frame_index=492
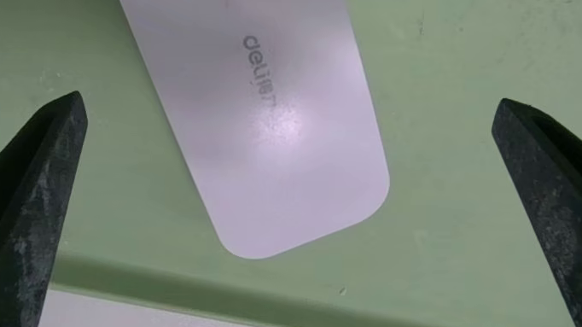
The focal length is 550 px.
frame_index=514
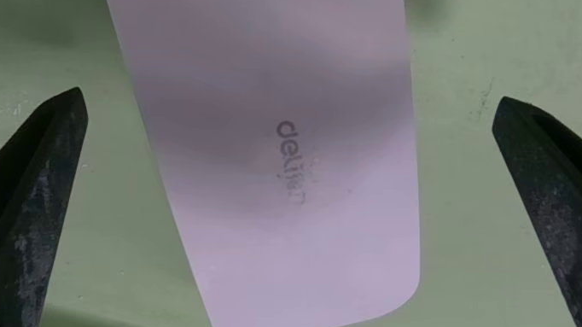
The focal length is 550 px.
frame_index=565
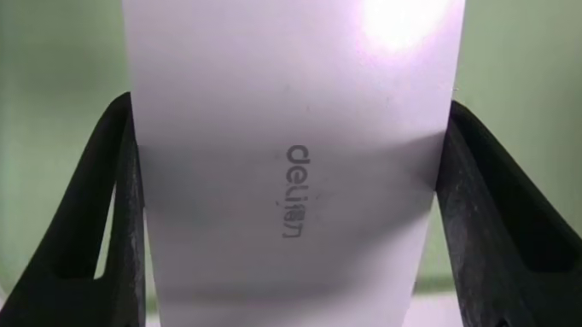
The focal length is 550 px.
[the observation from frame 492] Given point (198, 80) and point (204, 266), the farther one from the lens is point (204, 266).
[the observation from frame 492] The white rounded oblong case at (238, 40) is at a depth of 15.5 centimetres.
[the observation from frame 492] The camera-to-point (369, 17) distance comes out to 19.4 centimetres.
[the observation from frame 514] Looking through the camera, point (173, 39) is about 11.2 centimetres away.
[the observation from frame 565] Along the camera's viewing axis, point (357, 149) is 12.6 centimetres out.
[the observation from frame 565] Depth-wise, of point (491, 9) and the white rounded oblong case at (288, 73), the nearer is the white rounded oblong case at (288, 73).
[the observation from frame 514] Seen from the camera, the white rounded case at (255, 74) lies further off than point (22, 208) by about 3.5 centimetres.
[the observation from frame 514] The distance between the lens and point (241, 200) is 13.1 centimetres.
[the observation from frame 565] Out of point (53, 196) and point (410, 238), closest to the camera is point (410, 238).
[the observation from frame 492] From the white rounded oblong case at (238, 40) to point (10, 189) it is 8.4 centimetres.
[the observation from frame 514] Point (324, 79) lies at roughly 12.1 centimetres from the camera.
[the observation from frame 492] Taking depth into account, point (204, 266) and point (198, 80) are 8.6 centimetres apart.
